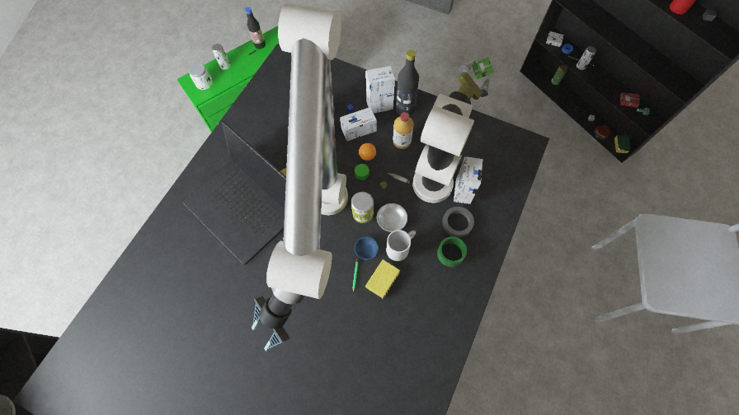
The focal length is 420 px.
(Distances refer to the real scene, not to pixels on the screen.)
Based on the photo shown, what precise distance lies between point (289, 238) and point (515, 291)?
167.4 centimetres

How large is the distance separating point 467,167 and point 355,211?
39.0 centimetres

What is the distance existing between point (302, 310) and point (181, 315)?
389 mm

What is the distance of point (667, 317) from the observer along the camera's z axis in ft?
7.100

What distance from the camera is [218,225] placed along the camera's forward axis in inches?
58.31

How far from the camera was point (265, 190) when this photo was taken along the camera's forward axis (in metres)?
1.506

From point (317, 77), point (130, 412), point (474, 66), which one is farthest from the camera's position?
point (474, 66)

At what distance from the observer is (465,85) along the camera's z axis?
4.832 feet

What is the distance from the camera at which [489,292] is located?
1387 mm

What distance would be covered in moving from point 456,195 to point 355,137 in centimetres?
44.7

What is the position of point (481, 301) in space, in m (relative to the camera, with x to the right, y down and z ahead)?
(0.362, 0.306, 1.376)

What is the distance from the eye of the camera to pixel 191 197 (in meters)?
1.525

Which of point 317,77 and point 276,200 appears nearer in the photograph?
point 317,77

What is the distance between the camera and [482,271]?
4.643 ft

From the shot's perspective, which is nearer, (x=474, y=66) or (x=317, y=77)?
(x=317, y=77)

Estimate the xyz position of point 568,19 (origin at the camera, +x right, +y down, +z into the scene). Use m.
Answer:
(1.149, -1.088, 2.449)

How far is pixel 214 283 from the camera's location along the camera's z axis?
1412mm

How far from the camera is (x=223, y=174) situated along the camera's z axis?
156.0 cm

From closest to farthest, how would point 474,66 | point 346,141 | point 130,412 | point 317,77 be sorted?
1. point 317,77
2. point 130,412
3. point 474,66
4. point 346,141

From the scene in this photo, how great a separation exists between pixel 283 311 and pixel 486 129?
3.525ft

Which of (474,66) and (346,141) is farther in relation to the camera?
(346,141)

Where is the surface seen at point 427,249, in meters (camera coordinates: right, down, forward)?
(0.198, 0.142, 1.448)

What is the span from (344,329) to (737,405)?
200.6 cm
